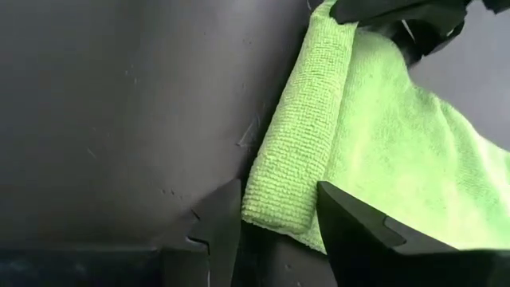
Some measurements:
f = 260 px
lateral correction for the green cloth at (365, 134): right
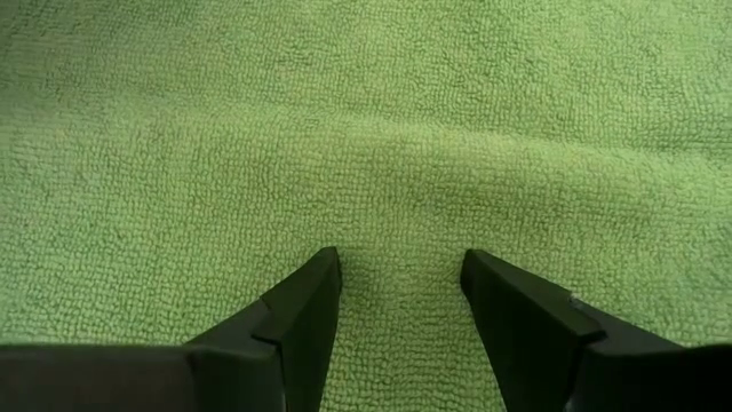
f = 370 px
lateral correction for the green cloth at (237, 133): left
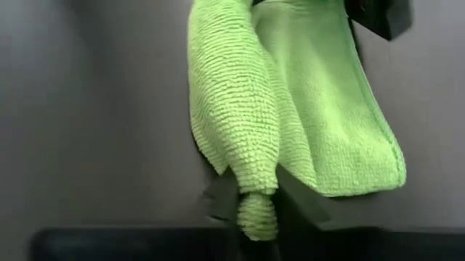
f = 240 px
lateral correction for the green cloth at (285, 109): right
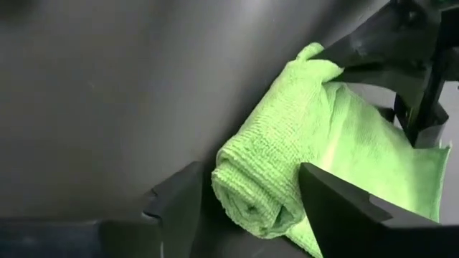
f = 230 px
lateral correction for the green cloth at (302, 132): right
